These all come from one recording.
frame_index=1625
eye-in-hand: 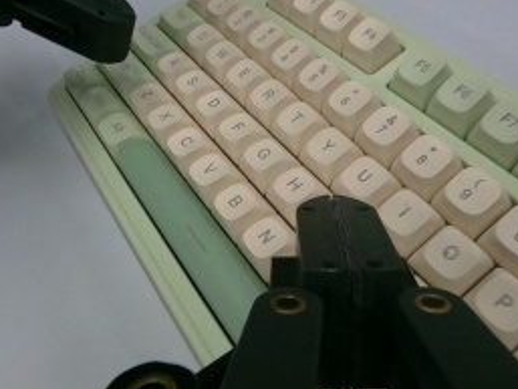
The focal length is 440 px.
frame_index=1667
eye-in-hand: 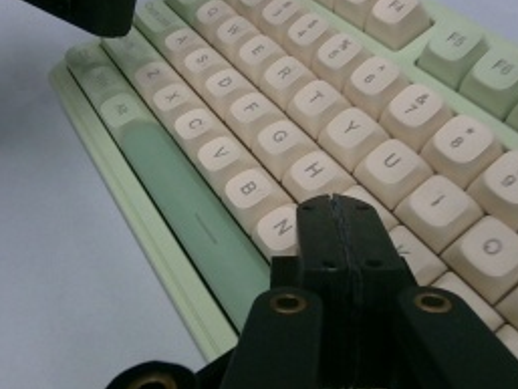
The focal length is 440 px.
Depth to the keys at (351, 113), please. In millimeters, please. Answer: It's 143 millimetres away.
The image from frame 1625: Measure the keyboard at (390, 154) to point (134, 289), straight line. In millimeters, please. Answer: My estimate is 112 millimetres.
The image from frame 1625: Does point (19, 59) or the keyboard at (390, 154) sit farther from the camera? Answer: That would be point (19, 59).
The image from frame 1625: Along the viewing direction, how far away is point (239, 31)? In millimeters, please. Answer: The depth is 203 millimetres.
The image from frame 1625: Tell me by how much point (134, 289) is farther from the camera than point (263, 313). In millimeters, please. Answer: Point (134, 289) sits 112 millimetres further back.
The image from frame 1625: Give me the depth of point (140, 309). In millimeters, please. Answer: 173 millimetres or so.
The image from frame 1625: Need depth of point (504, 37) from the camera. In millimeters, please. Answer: It's 208 millimetres away.
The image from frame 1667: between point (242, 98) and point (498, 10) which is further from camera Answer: That's point (498, 10).
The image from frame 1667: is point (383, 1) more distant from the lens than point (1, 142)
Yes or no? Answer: No.
